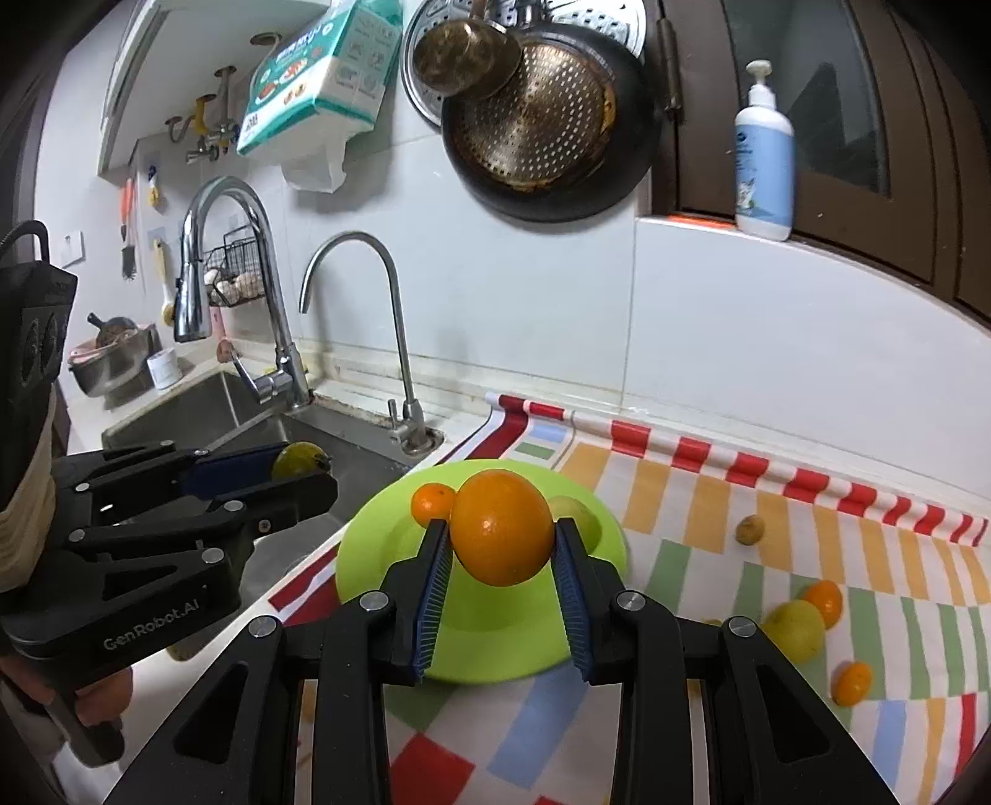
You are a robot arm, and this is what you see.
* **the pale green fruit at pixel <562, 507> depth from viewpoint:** 0.268 meters
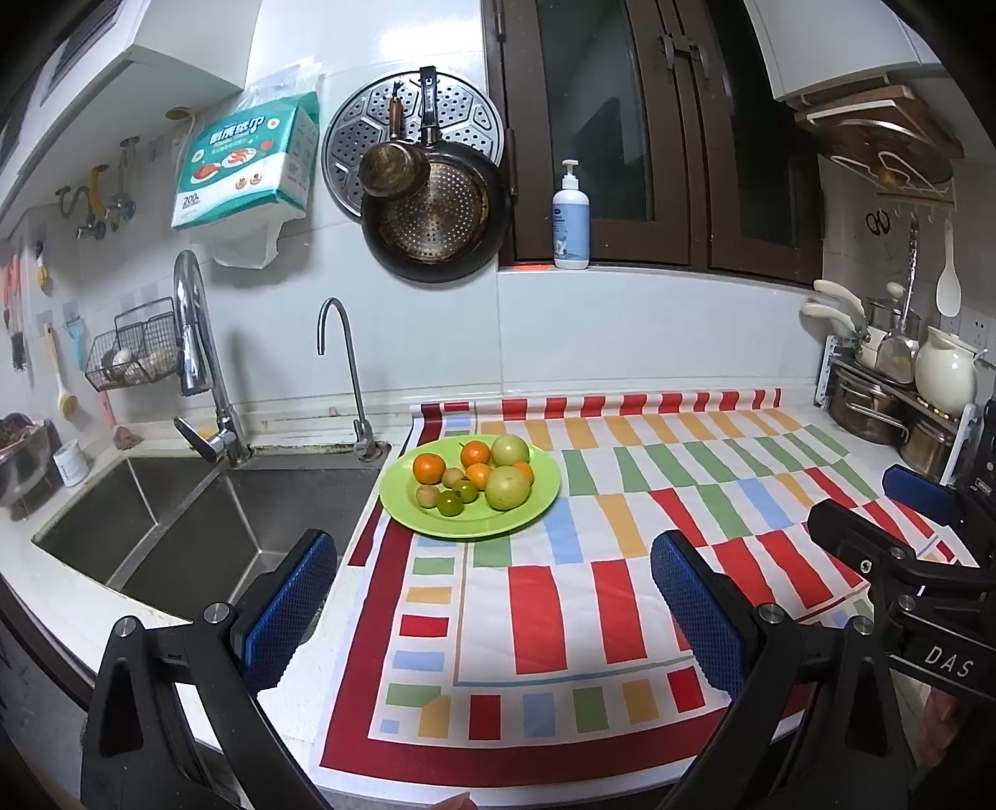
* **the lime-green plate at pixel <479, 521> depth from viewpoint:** 0.400 meters
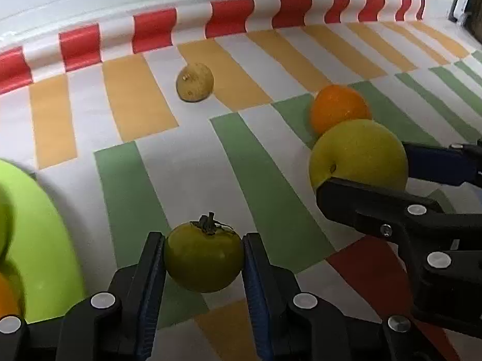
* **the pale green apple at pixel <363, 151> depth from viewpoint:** 0.129 meters
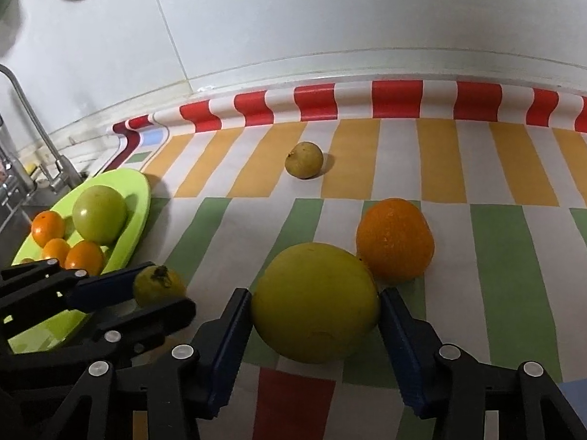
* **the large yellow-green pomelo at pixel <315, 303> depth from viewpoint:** 0.099 meters
